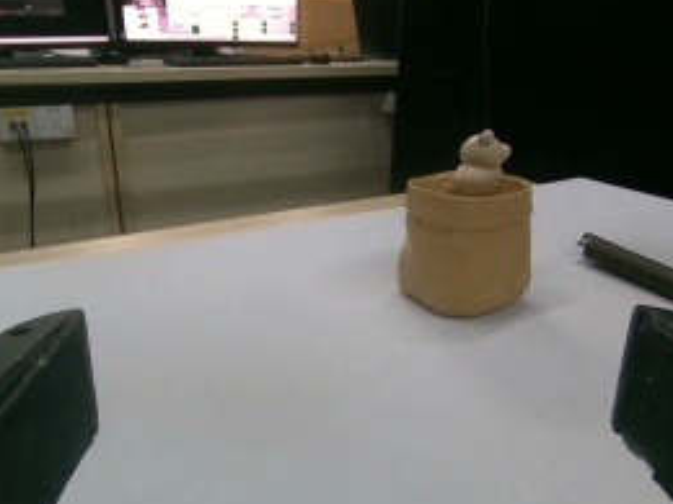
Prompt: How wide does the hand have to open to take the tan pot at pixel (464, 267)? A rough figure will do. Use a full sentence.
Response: To fit around the tan pot at pixel (464, 267), the fingers should spread 8 cm.

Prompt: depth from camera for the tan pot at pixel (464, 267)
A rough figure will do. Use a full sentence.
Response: The distance between the lens and the tan pot at pixel (464, 267) is 33 cm.

